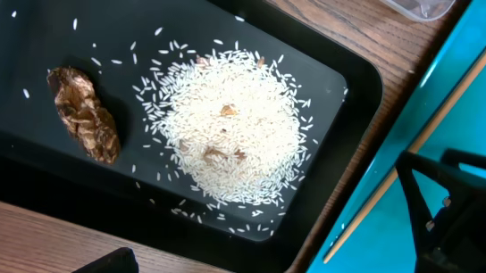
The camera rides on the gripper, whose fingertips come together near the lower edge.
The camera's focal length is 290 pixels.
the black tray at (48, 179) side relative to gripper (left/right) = left
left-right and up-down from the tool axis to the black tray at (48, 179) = left: 173mm, down: 36mm
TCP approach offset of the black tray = 118mm
